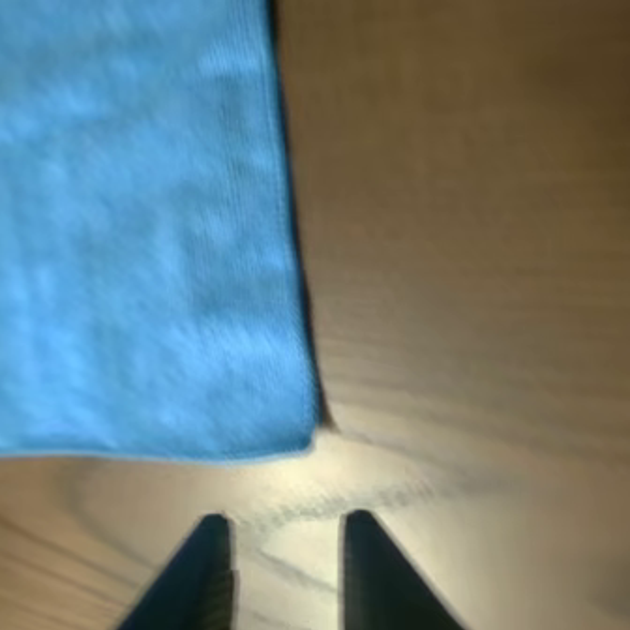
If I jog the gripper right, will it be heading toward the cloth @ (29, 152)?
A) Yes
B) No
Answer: B
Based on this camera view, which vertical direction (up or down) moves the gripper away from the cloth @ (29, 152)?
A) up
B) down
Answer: B
